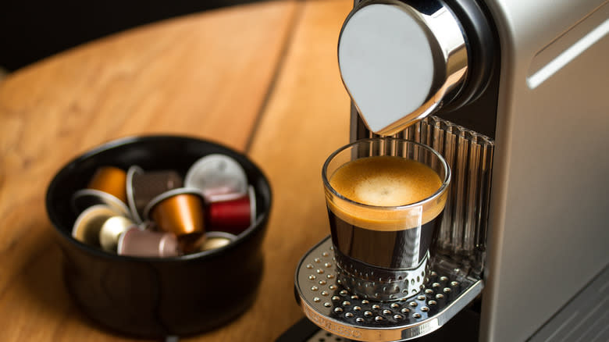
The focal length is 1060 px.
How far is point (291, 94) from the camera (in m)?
0.811
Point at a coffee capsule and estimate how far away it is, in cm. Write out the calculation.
Pixel: (217, 177)
Endpoints: (186, 172), (247, 183)
Span in the image = √((247 - 186)² + (183 - 172)²) = 62 px
Physical span ≈ 3.7 cm
Depth = focal length × physical span / span in the image = 1060 × 3.7 / 62 = 63.3 cm
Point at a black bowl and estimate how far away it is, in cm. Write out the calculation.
Pixel: (158, 278)
Endpoints: (54, 178), (243, 311)
Span in the image = √((243 - 54)² + (311 - 178)²) = 231 px
Physical span ≈ 12.9 cm
Depth = focal length × physical span / span in the image = 1060 × 12.9 / 231 = 59.2 cm
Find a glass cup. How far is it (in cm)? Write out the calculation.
Pixel: (384, 213)
Endpoints: (378, 299), (389, 138)
Span in the image = √((389 - 378)² + (299 - 138)²) = 161 px
Physical span ≈ 7.5 cm
Depth = focal length × physical span / span in the image = 1060 × 7.5 / 161 = 49.4 cm
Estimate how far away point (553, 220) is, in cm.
52.0
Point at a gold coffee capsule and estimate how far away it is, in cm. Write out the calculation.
Pixel: (178, 211)
Endpoints: (146, 207), (203, 215)
Span in the image = √((203 - 146)² + (215 - 207)²) = 58 px
Physical span ≈ 3.3 cm
Depth = focal length × physical span / span in the image = 1060 × 3.3 / 58 = 60.3 cm
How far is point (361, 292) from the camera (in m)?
0.506
